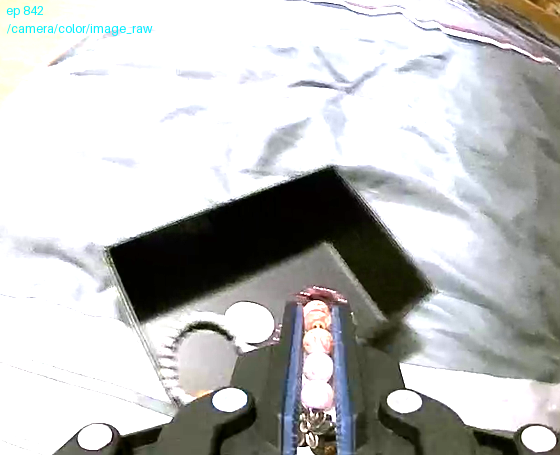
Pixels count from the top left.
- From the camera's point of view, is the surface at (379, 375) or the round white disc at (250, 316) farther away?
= round white disc at (250, 316)
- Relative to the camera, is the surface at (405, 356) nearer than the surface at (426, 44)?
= yes
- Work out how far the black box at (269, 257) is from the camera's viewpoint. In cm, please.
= 33.1
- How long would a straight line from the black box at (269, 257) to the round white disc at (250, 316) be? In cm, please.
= 5.3
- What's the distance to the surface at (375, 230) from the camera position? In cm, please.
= 29.2
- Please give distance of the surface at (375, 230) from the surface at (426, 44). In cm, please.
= 36.8
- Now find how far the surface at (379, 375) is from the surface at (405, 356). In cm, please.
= 23.0
